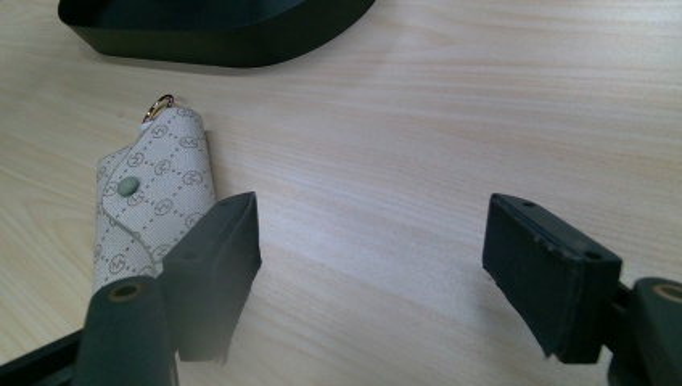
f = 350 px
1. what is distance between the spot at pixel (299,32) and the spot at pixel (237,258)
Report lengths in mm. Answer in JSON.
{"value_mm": 161}
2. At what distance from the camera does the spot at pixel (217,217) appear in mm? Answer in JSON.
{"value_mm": 84}
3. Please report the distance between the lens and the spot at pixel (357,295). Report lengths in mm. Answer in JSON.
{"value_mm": 138}
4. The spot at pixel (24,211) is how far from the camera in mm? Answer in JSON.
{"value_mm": 224}
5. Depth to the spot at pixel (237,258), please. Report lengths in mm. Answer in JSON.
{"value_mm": 81}
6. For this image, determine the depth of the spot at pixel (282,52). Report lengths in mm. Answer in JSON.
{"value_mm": 209}
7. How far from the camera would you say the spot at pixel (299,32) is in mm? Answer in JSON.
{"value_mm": 201}
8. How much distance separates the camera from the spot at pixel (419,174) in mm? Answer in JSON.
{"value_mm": 153}
